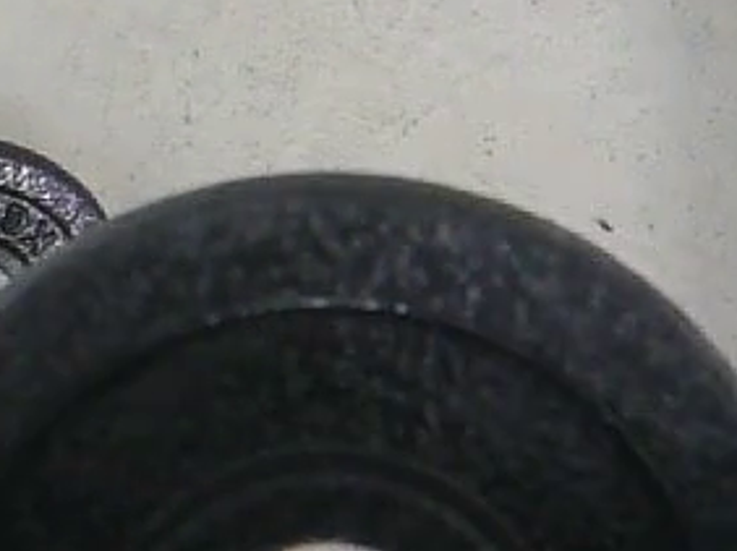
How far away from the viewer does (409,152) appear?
1.043 feet

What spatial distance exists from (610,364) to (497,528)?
0.015 metres

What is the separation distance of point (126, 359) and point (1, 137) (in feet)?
1.180

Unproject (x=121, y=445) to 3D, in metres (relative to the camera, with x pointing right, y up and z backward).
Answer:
(-0.018, -0.012, -0.091)

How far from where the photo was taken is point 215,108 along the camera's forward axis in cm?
36.1

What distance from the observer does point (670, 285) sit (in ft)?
0.905

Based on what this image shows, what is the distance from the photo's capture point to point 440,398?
0.093 meters

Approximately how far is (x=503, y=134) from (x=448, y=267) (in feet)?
0.689

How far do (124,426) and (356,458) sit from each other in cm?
1.7

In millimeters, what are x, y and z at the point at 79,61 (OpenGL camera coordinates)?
(-90, 66, -397)

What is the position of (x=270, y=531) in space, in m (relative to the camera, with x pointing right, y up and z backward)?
(-0.007, -0.018, -0.093)

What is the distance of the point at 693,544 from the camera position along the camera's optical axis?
0.313 ft

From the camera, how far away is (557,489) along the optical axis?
94 mm

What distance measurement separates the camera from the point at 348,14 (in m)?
0.325

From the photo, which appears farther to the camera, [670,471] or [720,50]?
[720,50]

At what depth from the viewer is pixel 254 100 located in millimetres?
350

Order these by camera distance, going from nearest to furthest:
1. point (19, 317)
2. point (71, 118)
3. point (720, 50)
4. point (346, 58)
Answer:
point (19, 317) < point (720, 50) < point (346, 58) < point (71, 118)

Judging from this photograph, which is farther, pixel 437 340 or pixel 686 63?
pixel 686 63

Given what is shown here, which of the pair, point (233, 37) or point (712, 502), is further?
point (233, 37)

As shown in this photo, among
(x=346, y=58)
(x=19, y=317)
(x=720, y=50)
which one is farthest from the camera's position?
(x=346, y=58)

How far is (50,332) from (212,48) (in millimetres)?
276

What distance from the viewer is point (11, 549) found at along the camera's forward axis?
9.1 centimetres
